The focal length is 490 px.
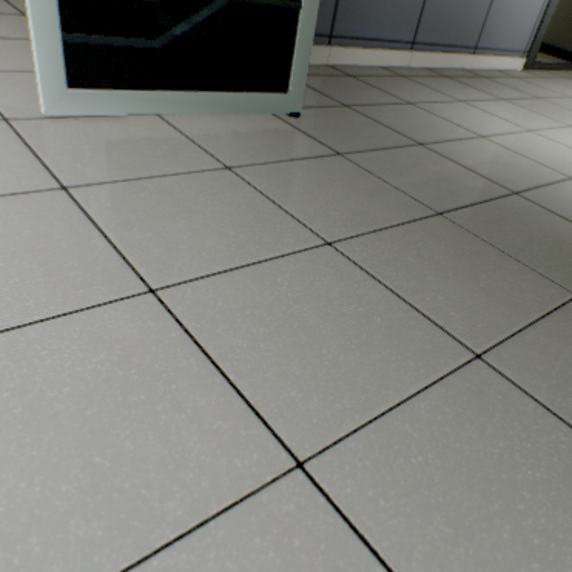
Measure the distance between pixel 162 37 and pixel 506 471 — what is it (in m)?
1.70

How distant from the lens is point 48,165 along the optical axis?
1444 mm

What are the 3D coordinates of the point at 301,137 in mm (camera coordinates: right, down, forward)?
(69, -581, 1996)

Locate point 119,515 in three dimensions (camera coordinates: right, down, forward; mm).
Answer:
(-217, 305, 652)

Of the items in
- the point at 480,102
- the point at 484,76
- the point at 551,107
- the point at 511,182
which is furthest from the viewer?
the point at 484,76

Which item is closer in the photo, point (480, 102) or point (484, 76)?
point (480, 102)

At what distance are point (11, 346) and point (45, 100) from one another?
111 centimetres

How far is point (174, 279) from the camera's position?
1097 mm

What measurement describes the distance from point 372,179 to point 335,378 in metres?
1.03

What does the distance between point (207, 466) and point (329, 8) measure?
303 centimetres

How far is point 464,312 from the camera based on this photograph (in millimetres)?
1164

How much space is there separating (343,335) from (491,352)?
34cm

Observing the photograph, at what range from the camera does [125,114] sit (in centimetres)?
184

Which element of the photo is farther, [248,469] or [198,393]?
[198,393]

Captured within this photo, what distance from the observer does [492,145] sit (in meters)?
2.38

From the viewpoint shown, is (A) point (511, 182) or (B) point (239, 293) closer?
(B) point (239, 293)

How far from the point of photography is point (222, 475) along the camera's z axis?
2.36 feet

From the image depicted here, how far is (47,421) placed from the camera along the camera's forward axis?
2.48 feet

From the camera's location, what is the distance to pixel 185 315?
101cm

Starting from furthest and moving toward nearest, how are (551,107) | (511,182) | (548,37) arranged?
(548,37) > (551,107) > (511,182)

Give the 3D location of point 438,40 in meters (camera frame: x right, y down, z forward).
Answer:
(1.17, -1.84, 3.76)

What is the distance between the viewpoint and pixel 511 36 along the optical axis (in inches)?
169

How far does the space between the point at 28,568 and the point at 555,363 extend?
3.39 feet
